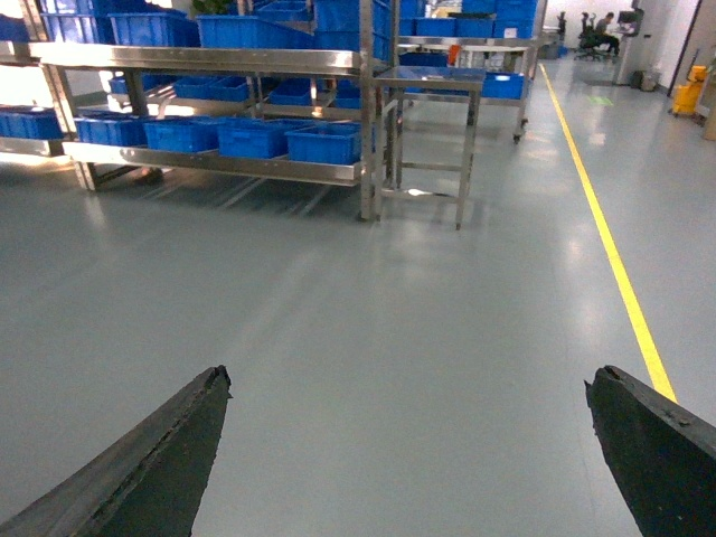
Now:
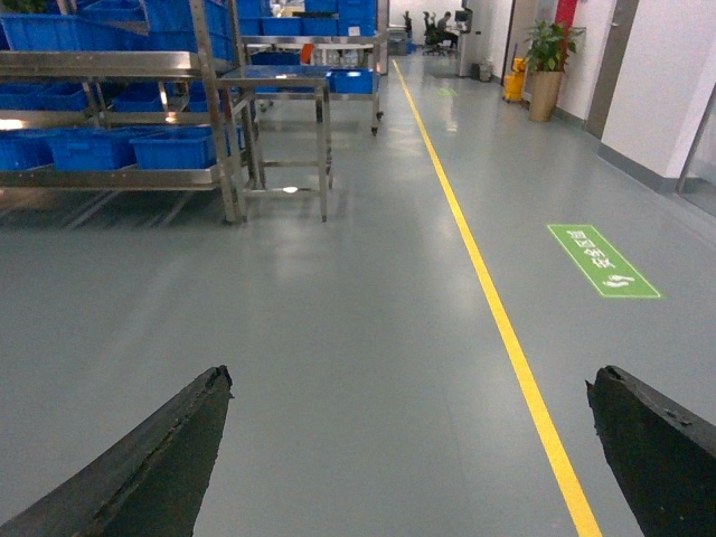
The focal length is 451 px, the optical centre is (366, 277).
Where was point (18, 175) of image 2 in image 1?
[190, 157]
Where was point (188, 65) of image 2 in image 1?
[349, 64]
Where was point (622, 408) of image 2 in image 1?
on the gripper
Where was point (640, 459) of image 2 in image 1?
on the gripper
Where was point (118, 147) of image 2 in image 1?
[273, 138]
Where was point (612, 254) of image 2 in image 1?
out of view
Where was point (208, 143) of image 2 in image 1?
[355, 140]
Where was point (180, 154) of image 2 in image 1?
[328, 149]
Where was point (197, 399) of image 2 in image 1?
on the gripper
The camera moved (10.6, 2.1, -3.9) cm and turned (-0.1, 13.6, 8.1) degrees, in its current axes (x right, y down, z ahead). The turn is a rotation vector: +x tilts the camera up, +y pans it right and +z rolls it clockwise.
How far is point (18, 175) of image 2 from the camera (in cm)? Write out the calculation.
Match in image 1: (190, 157)
Lens distortion: small
Corrected for the turn = (190, 157) rotated by (0.1, -13.6, -8.1) degrees = (33, 177)
Disparity in x = 33 - 18 = 15 px
Pixels from centre = 33 - 366 = -333 px
Depth = (focal length * move right - pixels from centre * move ahead) / disparity = (451 * 10.6 - (-333) * (-3.9)) / 15 = (4780.6 - 1298.7) / 15 = 3481.9 / 15 = 232.1 cm
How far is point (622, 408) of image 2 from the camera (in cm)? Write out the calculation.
Match in image 1: it moves with the camera, so can't triangulate
Depth by eye: about 8.9 cm
